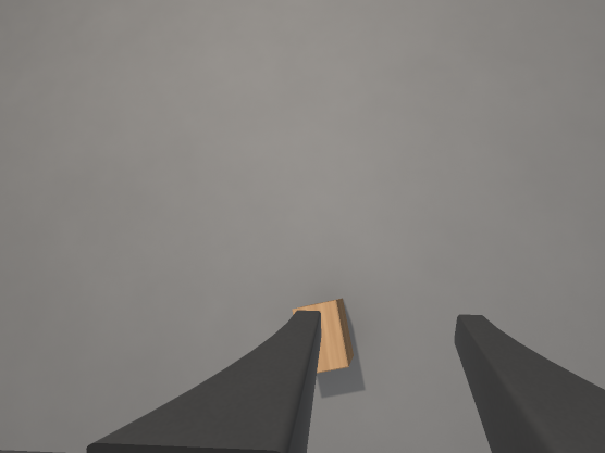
Input: would 20 cm of forward travel leave the gripper short of the spot at 440,364
Return JSON.
Output: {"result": false}
Input: How far left or right of the fingertips is the block? (Unit: centimetres) Return JSON. Positive means right.
Output: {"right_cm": -2.3}
Input: Tell me how far the end effector's fingertips are from the spot at 503,14. (Unit: centimetres) Return JSON.
Output: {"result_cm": 29.1}
Input: How far apart are the jaw tips and the spot at 77,349? (Unit: centimetres) Return JSON.
Output: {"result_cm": 27.4}
Input: Relative to my fingertips, how far to the side is the spot at 440,364? (Unit: centimetres) Return JSON. Positive means right.
Output: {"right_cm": 4.8}
Input: Along the gripper's pointing direction, would the block lie beyond a 14 cm advance? Return JSON.
Output: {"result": false}
